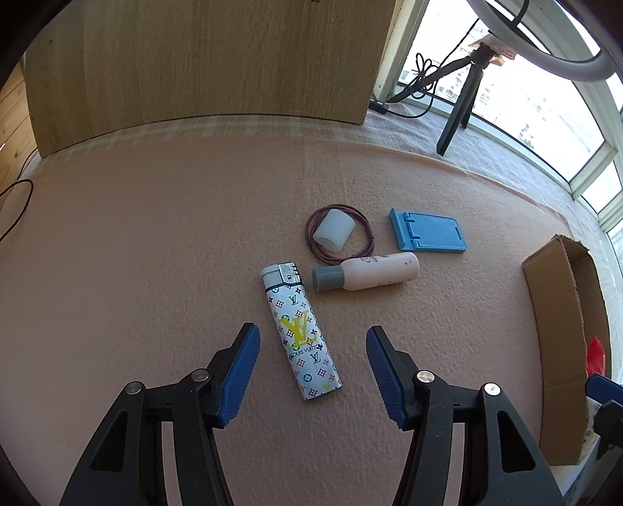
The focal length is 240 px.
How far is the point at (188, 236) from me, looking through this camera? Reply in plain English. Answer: I'd estimate 15.4 cm.
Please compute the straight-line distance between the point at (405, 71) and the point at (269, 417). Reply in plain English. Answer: Best guess: 44.1 cm.
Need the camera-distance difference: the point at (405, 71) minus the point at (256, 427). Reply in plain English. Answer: The gap is 14.7 cm.
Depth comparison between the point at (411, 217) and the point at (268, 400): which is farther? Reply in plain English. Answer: I think the point at (411, 217).
